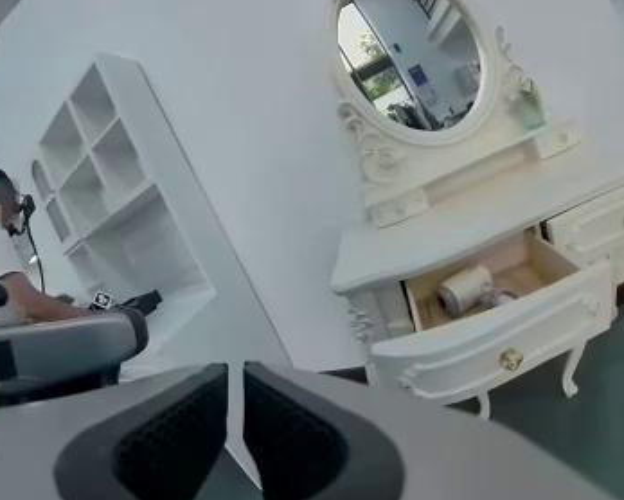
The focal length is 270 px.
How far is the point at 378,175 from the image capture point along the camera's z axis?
0.91 metres

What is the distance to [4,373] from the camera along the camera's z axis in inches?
2.51

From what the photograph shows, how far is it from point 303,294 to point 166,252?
0.72m

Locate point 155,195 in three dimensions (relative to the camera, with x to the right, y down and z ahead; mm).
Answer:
(-650, -231, 998)

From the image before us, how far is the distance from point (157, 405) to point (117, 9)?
1718mm

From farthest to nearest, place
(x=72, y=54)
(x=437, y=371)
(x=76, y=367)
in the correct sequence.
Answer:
(x=72, y=54), (x=437, y=371), (x=76, y=367)

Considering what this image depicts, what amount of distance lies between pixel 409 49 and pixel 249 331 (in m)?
1.23

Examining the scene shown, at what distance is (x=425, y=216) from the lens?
2.617 ft

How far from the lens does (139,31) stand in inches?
34.43

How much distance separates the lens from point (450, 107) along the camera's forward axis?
0.83 m

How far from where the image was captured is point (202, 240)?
1.02 meters

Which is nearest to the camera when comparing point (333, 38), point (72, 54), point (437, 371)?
point (437, 371)

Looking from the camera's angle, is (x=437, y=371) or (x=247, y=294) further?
(x=247, y=294)

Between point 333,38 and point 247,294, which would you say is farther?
point 247,294

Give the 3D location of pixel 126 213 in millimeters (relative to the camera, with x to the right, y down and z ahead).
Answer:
(-859, -168, 1068)

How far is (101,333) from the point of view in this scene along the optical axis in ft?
0.31

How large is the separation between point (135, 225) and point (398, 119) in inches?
51.93

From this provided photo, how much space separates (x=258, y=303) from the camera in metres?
1.25

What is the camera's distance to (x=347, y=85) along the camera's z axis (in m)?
0.82

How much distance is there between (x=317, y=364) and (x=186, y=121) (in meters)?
1.30

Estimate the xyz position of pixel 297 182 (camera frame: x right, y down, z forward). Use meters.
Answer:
(-0.049, -0.257, 1.026)

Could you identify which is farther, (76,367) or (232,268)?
(232,268)

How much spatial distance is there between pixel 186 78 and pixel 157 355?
3.597 ft
